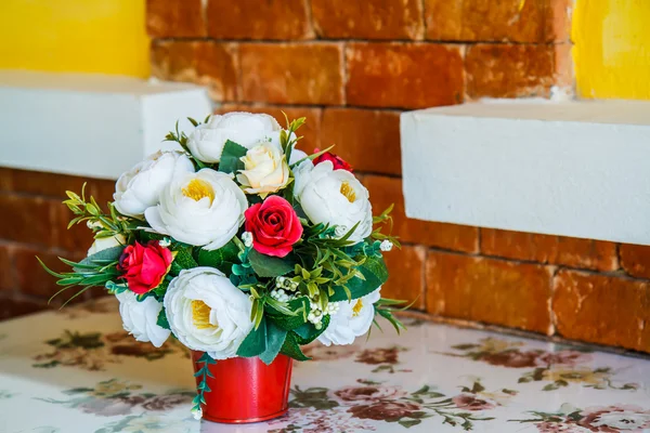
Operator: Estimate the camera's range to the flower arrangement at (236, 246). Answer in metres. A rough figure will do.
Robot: Roughly 1.19 metres
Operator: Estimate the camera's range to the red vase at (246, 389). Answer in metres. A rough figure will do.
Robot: Roughly 1.25 metres
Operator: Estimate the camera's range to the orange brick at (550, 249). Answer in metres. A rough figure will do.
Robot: Roughly 1.45 metres
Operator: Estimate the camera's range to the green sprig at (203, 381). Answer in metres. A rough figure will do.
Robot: Roughly 1.23 metres
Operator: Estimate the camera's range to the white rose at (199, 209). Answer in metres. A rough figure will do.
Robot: Roughly 1.16 metres
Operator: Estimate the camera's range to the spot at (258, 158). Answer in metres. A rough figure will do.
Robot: Roughly 1.19 metres
